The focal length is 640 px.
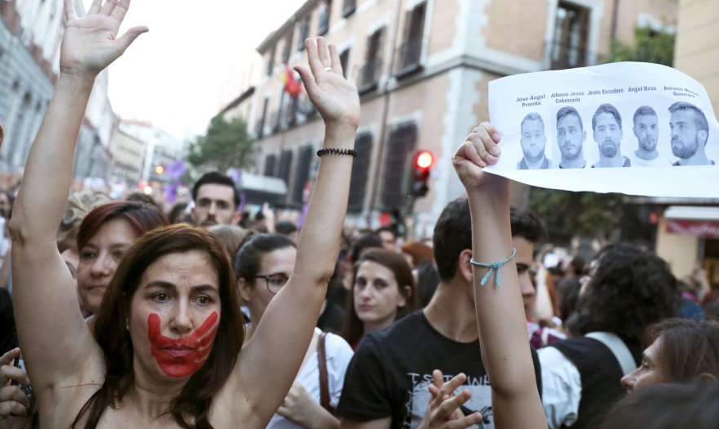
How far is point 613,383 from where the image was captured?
2699mm

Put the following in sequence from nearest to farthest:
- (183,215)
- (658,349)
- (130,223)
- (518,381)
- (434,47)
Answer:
(518,381)
(658,349)
(130,223)
(183,215)
(434,47)

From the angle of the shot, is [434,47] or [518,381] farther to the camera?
[434,47]

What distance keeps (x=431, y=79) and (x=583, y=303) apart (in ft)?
46.2

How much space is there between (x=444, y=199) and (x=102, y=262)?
13054 mm

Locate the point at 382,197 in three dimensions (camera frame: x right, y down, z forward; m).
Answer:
(0.65, -0.48, 18.21)

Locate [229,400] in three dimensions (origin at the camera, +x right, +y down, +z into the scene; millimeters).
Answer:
(-385, 553, 1901)

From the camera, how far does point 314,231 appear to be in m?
1.89

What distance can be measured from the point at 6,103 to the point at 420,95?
1340 centimetres

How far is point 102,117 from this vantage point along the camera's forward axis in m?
62.9

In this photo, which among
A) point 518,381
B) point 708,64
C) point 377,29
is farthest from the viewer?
point 377,29

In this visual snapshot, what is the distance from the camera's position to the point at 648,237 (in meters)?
14.2

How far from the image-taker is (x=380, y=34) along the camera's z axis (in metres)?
19.8

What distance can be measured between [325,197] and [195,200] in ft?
12.1

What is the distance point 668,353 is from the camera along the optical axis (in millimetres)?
1989

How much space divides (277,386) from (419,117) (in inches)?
604

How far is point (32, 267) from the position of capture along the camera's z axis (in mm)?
1729

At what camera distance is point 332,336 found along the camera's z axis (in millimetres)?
2894

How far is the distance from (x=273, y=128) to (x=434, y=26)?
1480 cm

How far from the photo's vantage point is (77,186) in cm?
1552

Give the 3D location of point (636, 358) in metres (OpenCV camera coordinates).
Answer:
(1.24, 0.64, 2.82)

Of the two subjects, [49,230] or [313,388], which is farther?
[313,388]

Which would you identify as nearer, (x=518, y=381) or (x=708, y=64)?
(x=518, y=381)
